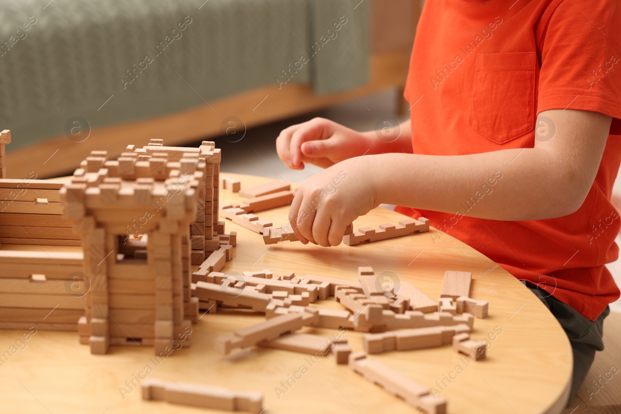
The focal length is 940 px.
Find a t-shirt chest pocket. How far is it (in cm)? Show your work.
Location: (504, 95)
Edge pixels: (497, 142), (510, 53)
Apparent size = sqrt((510 - 497)^2 + (142 - 53)^2) = 90 px
Real size ≈ 9.0 cm
Distance = focal length * real size / apparent size = 940 * 9.0 / 90 = 94.0 cm
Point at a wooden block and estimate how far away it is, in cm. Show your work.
Location: (405, 320)
Edge pixels: (351, 320), (474, 319)
Apparent size = sqrt((474 - 351)^2 + (320 - 319)^2) = 123 px
Real size ≈ 9.6 cm
Distance = focal length * real size / apparent size = 940 * 9.6 / 123 = 73.4 cm
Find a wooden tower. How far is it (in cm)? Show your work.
Location: (140, 242)
Edge pixels: (129, 344), (153, 139)
Apparent size = sqrt((153 - 129)^2 + (344 - 139)^2) = 206 px
Real size ≈ 15.2 cm
Distance = focal length * real size / apparent size = 940 * 15.2 / 206 = 69.4 cm
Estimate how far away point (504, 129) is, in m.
0.934
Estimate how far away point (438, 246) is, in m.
0.888
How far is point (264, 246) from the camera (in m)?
0.879
